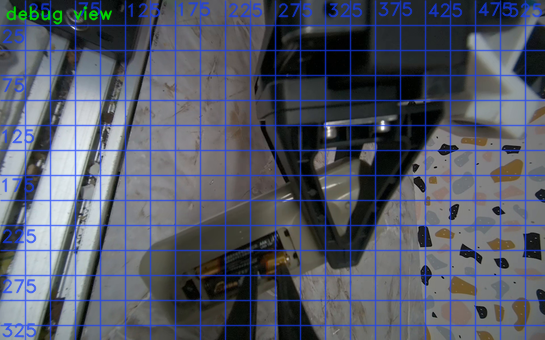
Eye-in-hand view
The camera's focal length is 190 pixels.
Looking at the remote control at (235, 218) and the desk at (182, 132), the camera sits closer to the remote control.
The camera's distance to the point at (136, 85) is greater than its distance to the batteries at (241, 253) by 8 centimeters.
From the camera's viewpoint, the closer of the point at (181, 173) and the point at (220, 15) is the point at (181, 173).
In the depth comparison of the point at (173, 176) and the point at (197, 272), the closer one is the point at (197, 272).
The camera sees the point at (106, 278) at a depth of 15 centimeters.
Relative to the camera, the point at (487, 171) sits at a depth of 50 centimeters.
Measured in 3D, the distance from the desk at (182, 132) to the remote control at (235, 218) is 14 centimeters.
